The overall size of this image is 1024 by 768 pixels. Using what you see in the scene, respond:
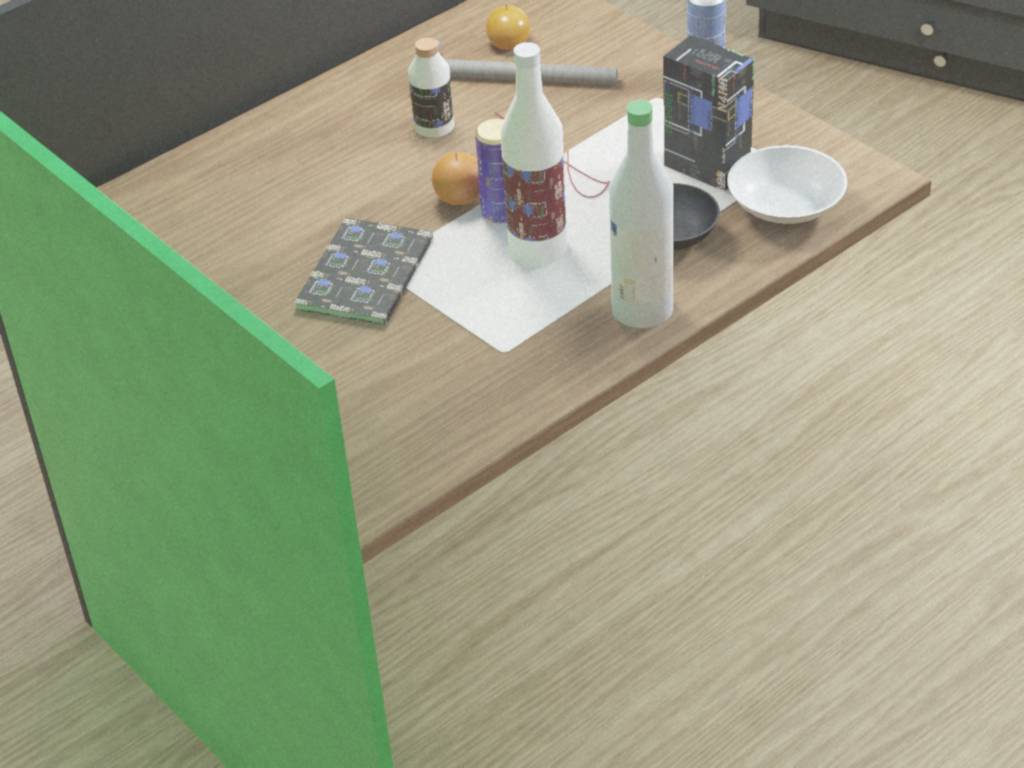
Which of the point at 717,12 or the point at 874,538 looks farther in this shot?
the point at 874,538

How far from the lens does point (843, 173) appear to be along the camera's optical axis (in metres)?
2.642

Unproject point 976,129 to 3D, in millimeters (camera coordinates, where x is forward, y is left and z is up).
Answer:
(4088, -934, 512)

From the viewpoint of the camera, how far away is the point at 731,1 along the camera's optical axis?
4487 millimetres

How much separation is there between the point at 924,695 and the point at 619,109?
99.1cm

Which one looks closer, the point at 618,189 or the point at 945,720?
the point at 618,189

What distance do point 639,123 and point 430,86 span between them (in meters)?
0.521

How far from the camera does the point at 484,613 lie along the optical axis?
10.534ft

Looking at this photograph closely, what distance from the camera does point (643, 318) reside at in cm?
248.9

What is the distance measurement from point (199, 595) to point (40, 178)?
0.625 meters

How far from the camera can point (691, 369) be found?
360.6cm

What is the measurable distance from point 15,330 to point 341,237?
0.487 meters

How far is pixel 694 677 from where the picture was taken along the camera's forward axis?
121.79 inches

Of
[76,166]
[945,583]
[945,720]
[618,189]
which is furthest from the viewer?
[945,583]

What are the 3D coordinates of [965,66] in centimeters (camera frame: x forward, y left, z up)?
(415.0, -92.6, 64.8)

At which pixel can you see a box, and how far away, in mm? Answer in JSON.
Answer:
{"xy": [706, 110], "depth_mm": 2624}

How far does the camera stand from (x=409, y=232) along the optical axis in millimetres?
2642

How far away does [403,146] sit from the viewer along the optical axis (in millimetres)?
2806
